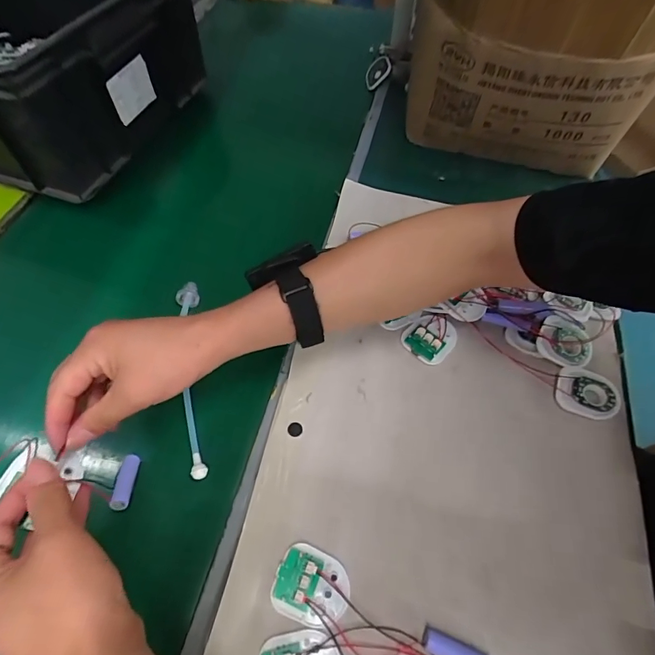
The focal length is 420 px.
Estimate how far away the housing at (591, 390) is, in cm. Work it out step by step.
Endpoints: (555, 384), (621, 406)
Actual size ≈ 6.8 cm
Size in pixels = √((621 - 555)² + (406 - 384)²) = 70 px
Depth = focal length × actual size / size in pixels = 420 × 6.8 / 70 = 40.8 cm
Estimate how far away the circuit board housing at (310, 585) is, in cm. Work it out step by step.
Endpoints: (276, 571), (347, 606)
Actual size ≈ 6.1 cm
Size in pixels = √((347 - 276)² + (606 - 571)²) = 79 px
Depth = focal length × actual size / size in pixels = 420 × 6.1 / 79 = 32.4 cm
